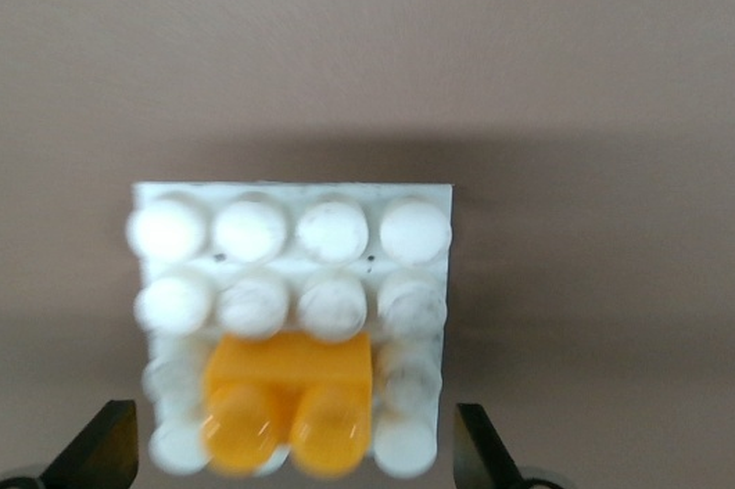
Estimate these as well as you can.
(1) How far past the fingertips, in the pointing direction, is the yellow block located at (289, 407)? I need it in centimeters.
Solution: 2.1 centimetres
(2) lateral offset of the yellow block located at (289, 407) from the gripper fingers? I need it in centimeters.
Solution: Left: 0.4 centimetres
